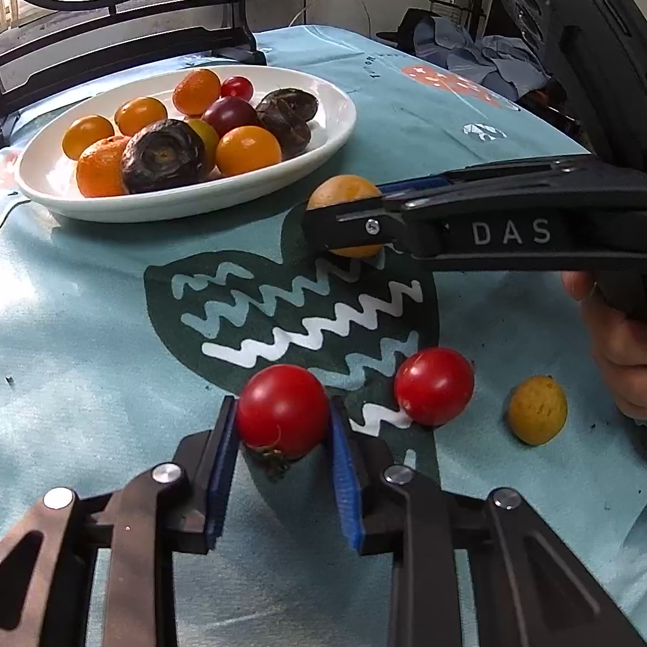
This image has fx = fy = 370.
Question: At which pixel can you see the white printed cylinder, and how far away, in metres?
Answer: white printed cylinder not found

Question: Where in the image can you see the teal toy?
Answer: not in this picture

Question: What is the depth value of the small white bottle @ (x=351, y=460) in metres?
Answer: not in frame

Question: Looking at this photo, what's the depth of the plate @ (x=186, y=207) in metres?
Answer: 0.168

Question: Point to a blue patterned tablecloth, then give the depth in metres.
Answer: (x=15, y=322), 0.150 metres

Question: Can the camera see the small yellow fruit right now? Yes or no?
Answer: yes

Question: Find a red tomato and give the pixel.
Answer: (x=282, y=411)

